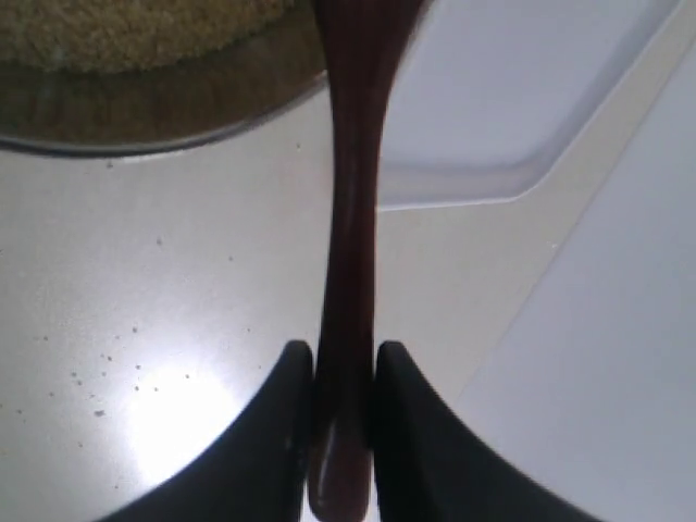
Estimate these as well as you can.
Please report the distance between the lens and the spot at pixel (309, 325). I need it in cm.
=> 37.7 centimetres
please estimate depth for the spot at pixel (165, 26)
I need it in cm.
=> 12.4 centimetres
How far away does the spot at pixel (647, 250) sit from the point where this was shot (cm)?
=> 47.5 centimetres
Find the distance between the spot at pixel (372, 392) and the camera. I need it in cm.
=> 10.6 centimetres
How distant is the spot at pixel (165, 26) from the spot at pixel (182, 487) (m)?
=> 0.100 metres
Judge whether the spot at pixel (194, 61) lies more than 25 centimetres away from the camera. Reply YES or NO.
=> NO
